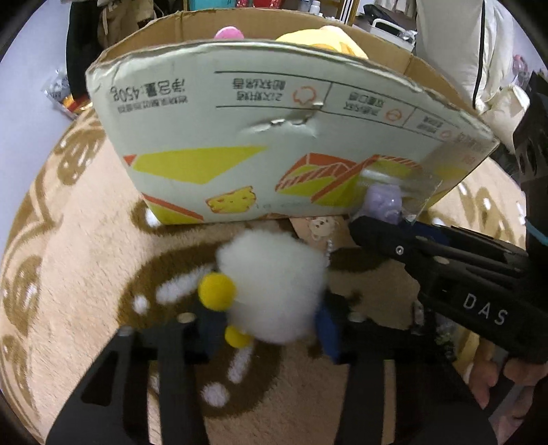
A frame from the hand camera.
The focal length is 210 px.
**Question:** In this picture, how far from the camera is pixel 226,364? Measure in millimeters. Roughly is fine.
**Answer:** 104

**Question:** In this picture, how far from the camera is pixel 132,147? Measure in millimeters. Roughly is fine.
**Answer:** 65

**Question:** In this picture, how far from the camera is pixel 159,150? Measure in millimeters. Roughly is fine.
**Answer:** 71

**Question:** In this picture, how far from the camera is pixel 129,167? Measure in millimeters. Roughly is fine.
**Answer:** 75

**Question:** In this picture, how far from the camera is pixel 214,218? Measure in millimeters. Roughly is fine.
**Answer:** 129

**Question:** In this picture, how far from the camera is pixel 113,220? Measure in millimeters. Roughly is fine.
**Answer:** 130

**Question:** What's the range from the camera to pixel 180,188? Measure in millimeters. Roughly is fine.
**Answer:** 95

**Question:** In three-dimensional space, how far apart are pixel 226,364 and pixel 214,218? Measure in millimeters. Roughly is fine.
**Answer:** 92

